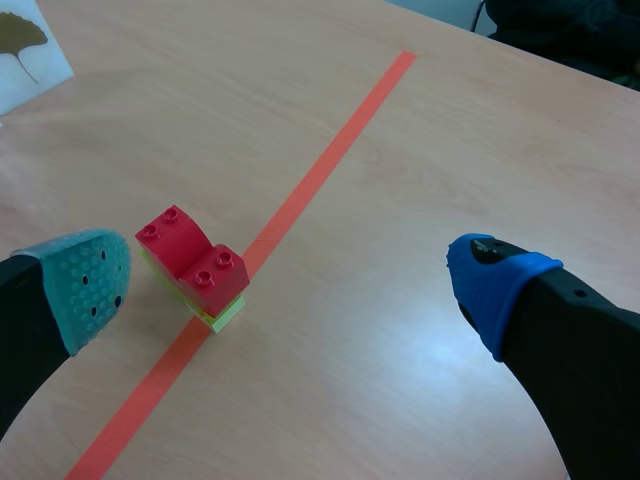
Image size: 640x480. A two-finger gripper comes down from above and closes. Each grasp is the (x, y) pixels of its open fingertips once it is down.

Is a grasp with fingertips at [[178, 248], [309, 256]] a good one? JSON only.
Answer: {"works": false, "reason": "finger_hits_object"}

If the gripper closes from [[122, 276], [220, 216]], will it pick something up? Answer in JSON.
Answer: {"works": true}

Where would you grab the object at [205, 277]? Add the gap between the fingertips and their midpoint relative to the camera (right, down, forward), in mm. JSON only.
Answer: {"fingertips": [[164, 296], [226, 235]], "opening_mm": 56, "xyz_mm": [-85, 17, 256]}

